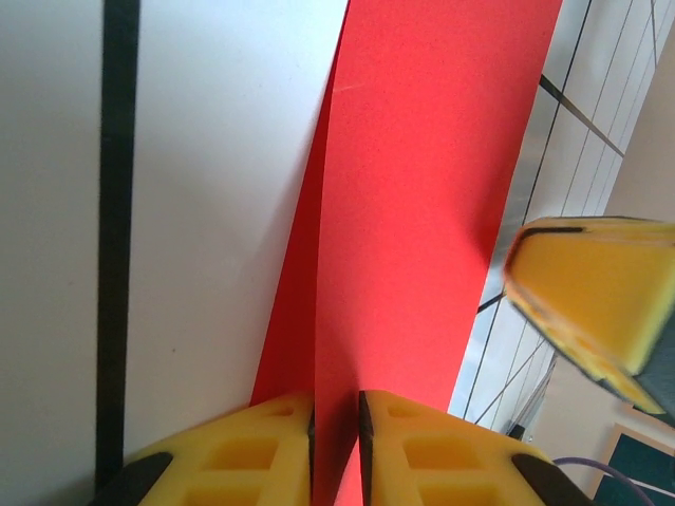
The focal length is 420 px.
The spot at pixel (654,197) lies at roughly 541 millimetres from the camera.
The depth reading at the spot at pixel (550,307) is 116 millimetres.
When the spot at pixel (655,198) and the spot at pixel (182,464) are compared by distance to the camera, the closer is the spot at pixel (182,464).
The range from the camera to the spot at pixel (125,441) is 63 millimetres.
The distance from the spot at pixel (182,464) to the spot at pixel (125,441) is 10 millimetres.
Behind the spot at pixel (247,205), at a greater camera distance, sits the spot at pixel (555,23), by 80 millimetres.
